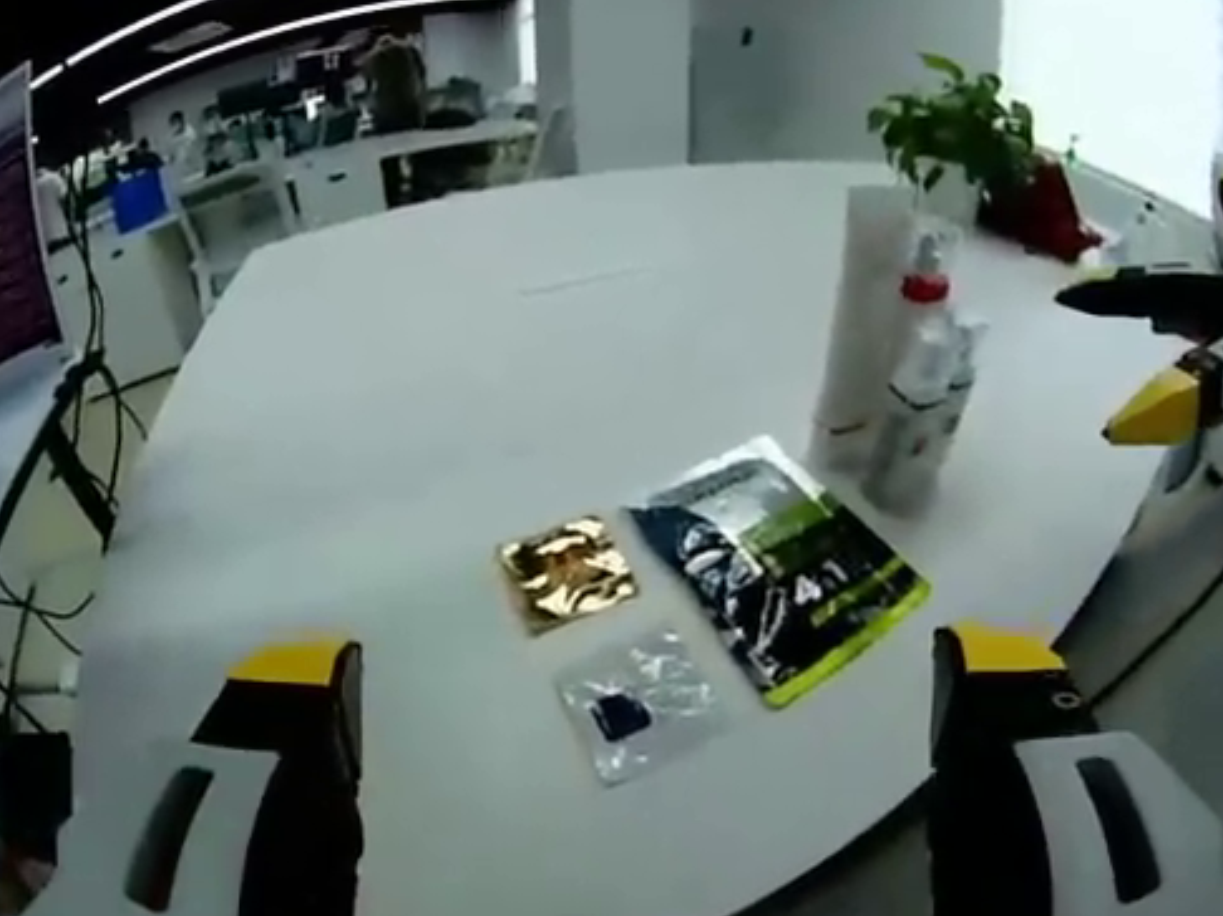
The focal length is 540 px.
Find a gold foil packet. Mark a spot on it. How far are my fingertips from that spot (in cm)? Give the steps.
Where the fingertips would meet: at (623, 600), depth ≈ 12.4 cm
Gold foil packet: at (567, 572), depth ≈ 28.4 cm
Forward = object depth - fingertip depth = 28.4 - 12.4 = 16.0 cm
Right of the fingertips ≈ -3.5 cm
Down from the fingertips ≈ 4.8 cm
Total distance = √(forward² + right² + down²) = √(16.0² + (-3.5)² + 4.8²) = 17.1 cm
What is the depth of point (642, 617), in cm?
25.9
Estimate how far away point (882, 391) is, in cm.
30.9
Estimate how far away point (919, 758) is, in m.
0.178
